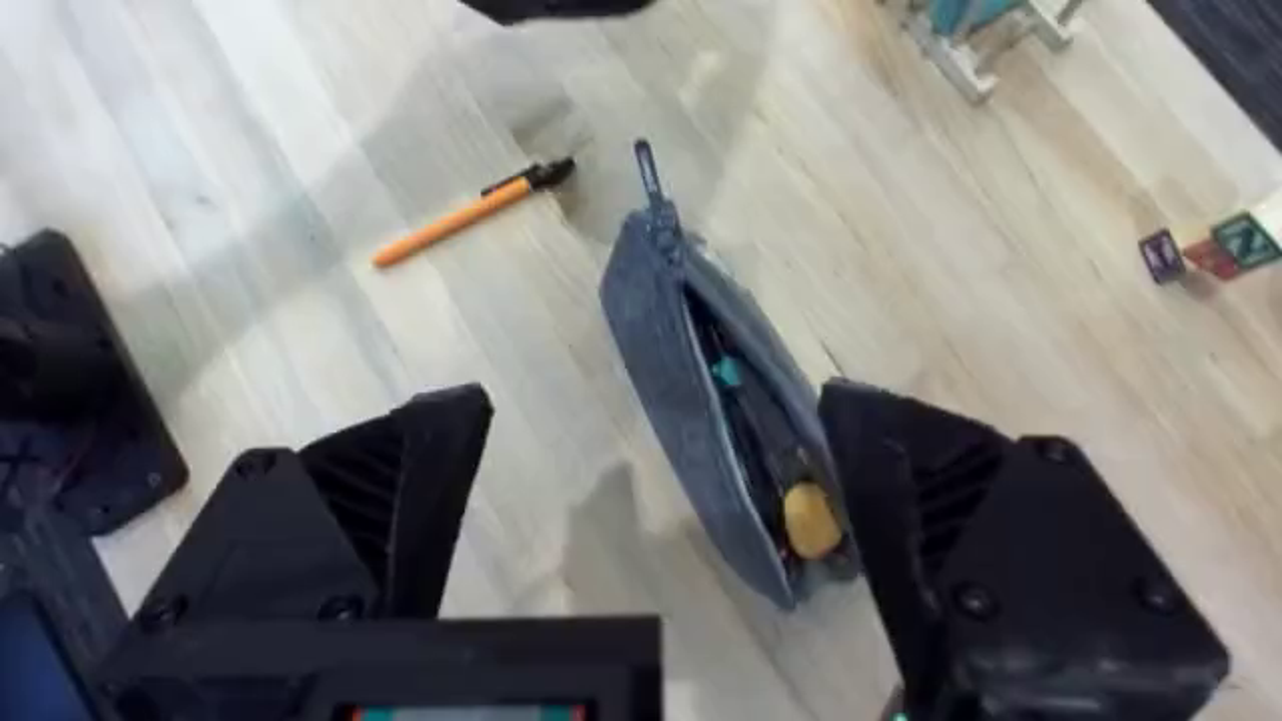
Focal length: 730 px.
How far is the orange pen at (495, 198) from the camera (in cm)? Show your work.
Real size ≈ 14.3 cm
Edge pixels: (376, 257), (574, 160)
Size in pixels = sqrt((574 - 376)^2 + (257 - 160)^2) = 220 px
Depth = focal length * real size / size in pixels = 730 * 14.3 / 220 = 47.5 cm
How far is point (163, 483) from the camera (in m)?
0.453
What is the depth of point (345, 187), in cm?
49.1
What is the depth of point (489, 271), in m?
0.476
